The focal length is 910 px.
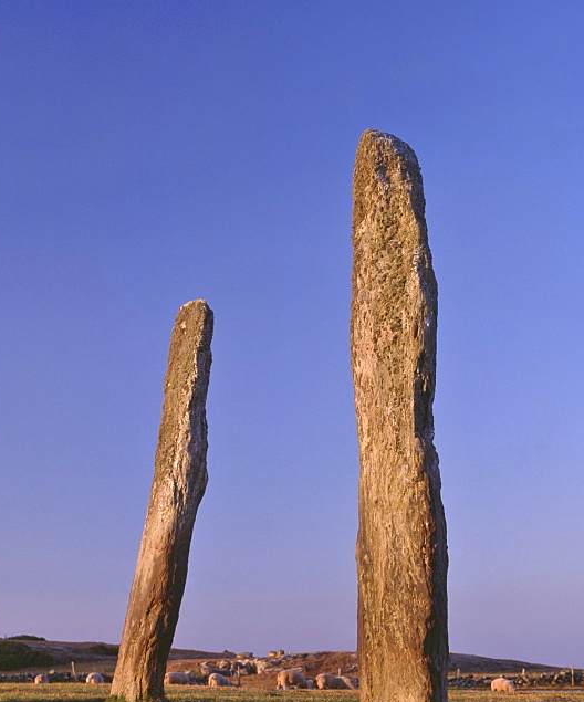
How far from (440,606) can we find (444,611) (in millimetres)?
96

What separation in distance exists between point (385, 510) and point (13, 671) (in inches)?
995

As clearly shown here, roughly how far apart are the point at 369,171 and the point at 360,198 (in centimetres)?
36

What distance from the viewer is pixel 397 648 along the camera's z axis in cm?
965

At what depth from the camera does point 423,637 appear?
9.51 metres

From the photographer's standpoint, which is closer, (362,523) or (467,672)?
(362,523)

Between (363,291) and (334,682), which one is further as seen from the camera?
(334,682)

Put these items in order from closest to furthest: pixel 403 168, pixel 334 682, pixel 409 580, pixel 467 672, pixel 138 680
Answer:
pixel 409 580
pixel 403 168
pixel 138 680
pixel 334 682
pixel 467 672

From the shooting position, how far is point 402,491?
32.8ft

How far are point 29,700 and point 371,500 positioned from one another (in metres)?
8.81

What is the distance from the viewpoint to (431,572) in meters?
9.63

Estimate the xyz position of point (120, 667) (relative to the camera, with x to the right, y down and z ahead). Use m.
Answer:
(-2.72, 5.00, 14.26)

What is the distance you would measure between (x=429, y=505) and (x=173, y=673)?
2092 cm

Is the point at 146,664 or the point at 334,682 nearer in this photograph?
the point at 146,664

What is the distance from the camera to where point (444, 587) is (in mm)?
9745

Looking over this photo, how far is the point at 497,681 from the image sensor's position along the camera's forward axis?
1015 inches

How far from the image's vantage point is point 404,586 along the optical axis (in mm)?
9680

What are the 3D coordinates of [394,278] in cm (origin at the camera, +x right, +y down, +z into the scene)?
(123, -88, 1096)

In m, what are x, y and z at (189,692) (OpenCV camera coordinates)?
(-2.21, 7.40, 19.50)

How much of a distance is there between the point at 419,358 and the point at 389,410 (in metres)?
0.69

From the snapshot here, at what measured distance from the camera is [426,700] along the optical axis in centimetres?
939

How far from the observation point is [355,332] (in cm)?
1129

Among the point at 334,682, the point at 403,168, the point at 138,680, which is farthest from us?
the point at 334,682
